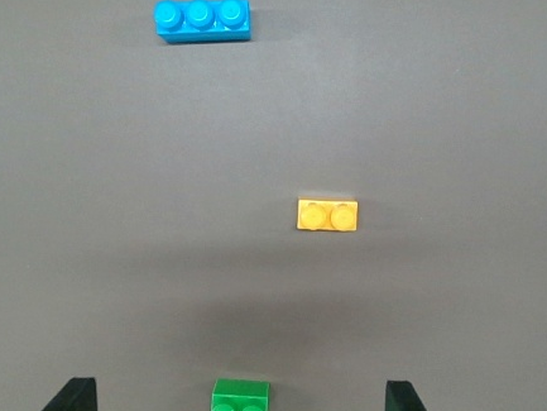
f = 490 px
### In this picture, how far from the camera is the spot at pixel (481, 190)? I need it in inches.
21.6 in

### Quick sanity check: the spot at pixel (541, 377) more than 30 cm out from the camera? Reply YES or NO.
YES

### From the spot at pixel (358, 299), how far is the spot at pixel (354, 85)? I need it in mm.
241 mm

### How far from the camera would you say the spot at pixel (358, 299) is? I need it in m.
0.565 m

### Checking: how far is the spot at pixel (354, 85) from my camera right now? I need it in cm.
53.5 cm

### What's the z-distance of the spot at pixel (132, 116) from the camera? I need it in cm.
54.2 cm

